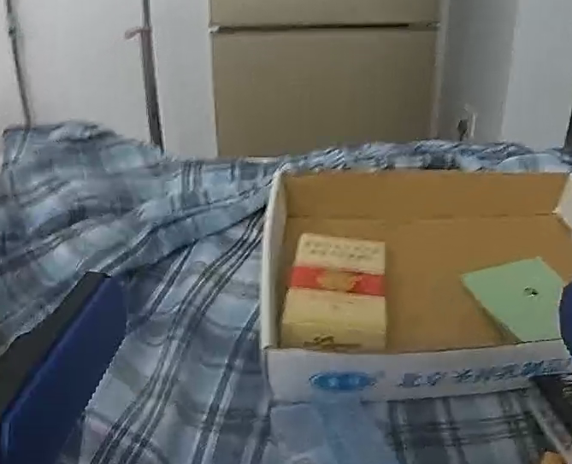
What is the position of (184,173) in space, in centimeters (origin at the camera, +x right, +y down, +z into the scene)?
(-9.1, -5.0, 46.0)

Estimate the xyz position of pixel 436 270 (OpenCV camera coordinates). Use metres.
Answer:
(0.103, 0.029, 0.355)

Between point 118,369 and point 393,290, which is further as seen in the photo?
point 393,290

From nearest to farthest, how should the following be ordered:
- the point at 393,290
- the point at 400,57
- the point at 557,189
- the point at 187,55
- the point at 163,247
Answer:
the point at 393,290 < the point at 163,247 < the point at 557,189 < the point at 400,57 < the point at 187,55

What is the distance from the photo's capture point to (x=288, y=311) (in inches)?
11.33

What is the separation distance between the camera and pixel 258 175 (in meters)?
0.456

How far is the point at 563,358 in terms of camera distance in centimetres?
24.1

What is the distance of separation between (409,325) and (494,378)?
0.069 metres

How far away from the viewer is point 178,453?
237mm

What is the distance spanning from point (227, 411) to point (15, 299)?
142 millimetres

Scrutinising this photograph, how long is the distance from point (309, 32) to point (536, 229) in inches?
33.42

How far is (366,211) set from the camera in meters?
0.405

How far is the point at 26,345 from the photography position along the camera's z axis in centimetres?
8.4

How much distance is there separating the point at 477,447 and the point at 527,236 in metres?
0.202

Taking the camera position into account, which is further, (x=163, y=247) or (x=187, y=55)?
(x=187, y=55)

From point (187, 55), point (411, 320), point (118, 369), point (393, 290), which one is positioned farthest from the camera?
point (187, 55)

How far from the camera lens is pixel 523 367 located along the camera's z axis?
0.247 metres

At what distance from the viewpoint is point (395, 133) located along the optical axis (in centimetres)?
125.2

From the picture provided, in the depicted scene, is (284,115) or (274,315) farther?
(284,115)

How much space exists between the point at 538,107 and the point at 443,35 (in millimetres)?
495

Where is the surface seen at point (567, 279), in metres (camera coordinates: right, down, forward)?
(0.195, 0.041, 0.334)

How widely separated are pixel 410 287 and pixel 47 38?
1593mm

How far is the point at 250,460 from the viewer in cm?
23.5
